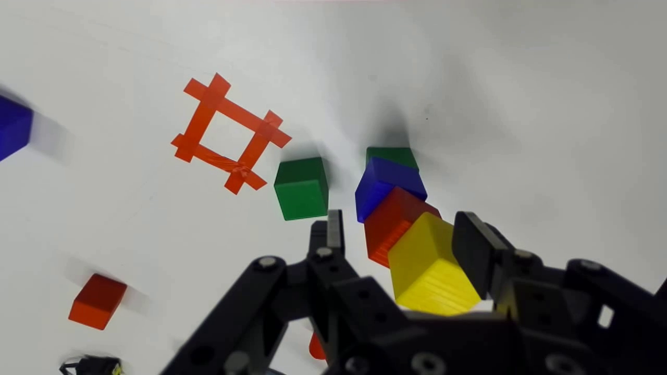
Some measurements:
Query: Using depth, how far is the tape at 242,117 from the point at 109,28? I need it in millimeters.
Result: Somewhere around 144 millimeters.
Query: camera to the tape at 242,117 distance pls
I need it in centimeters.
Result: Maybe 38.4 centimeters.
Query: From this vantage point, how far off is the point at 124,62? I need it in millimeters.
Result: About 354 millimeters from the camera.
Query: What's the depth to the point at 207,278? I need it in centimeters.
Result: That's 52.3 centimeters.
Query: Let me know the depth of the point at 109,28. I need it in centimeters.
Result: Around 33.7 centimeters.
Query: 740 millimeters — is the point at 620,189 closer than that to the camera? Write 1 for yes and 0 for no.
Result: 1
